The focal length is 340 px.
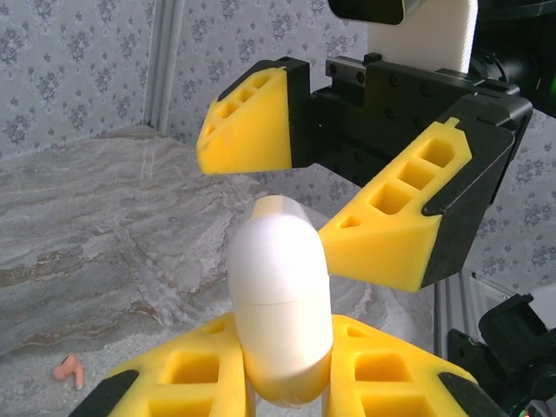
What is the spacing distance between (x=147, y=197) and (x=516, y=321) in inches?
21.27

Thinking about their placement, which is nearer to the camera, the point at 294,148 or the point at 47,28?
the point at 294,148

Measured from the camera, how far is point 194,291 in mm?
440

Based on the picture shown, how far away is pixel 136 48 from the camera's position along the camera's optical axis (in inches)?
27.59

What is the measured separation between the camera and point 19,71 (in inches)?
20.26

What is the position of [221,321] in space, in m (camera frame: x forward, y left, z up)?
(0.082, 0.015, -0.027)

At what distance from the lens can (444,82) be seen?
133 mm

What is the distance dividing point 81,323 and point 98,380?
0.069m

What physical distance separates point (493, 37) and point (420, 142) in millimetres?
129

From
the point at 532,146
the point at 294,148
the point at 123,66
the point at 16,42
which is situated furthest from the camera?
the point at 123,66

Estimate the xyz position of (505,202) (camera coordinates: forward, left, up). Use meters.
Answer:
(0.626, -0.414, 0.011)

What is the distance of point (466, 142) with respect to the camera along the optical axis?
110 mm

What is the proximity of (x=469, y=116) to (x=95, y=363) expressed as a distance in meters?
0.374

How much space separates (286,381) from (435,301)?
1.952 ft

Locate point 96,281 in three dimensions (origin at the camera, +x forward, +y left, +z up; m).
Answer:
(0.404, 0.222, -0.087)

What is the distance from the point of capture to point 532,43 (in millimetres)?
197

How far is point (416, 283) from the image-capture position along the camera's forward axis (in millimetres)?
115

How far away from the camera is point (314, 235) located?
0.236ft

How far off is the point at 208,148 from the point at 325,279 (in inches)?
4.36

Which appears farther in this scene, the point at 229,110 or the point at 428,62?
the point at 229,110

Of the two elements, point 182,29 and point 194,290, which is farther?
point 182,29

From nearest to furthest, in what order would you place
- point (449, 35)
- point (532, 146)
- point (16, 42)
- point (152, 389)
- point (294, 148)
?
point (152, 389)
point (449, 35)
point (294, 148)
point (16, 42)
point (532, 146)

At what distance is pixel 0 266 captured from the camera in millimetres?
382
